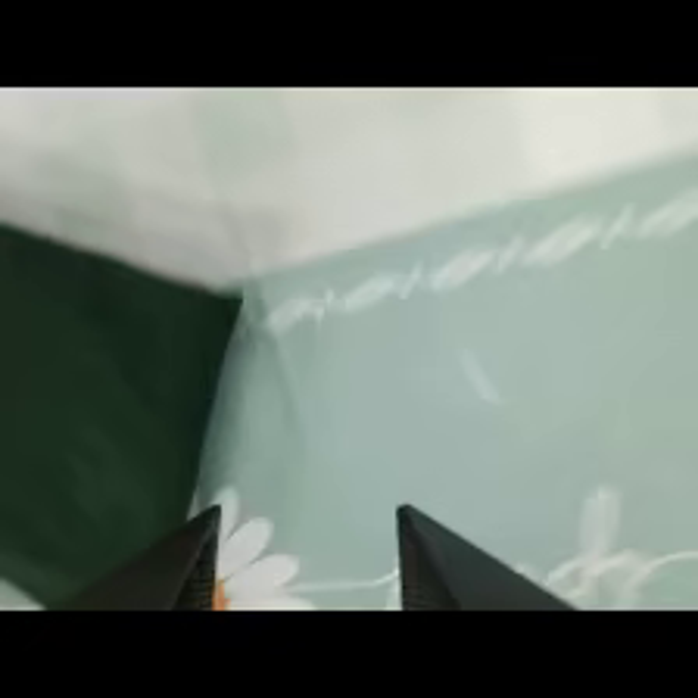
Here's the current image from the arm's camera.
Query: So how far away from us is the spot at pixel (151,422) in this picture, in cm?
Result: About 31.5 centimetres
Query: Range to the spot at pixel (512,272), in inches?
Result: About 9.9 inches
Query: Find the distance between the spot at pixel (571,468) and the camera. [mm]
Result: About 253 millimetres
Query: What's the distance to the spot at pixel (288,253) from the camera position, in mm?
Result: About 285 millimetres
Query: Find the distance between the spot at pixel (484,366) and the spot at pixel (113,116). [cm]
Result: About 18.8 centimetres
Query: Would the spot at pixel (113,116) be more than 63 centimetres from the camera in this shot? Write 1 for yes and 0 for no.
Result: 0
